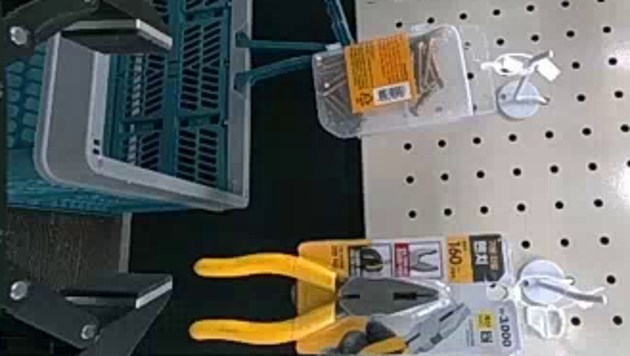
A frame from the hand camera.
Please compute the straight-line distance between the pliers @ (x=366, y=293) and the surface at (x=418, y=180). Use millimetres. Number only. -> 155
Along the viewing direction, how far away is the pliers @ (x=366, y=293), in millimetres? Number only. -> 291
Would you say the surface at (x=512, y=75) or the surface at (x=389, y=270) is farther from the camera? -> surface at (x=512, y=75)
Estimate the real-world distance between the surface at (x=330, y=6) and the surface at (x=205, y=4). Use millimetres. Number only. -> 162
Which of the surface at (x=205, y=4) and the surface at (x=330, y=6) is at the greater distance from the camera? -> surface at (x=205, y=4)
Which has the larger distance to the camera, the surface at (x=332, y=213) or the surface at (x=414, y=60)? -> surface at (x=332, y=213)
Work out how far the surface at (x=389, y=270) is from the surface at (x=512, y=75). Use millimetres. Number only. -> 243
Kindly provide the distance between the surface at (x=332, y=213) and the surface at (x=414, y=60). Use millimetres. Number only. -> 203
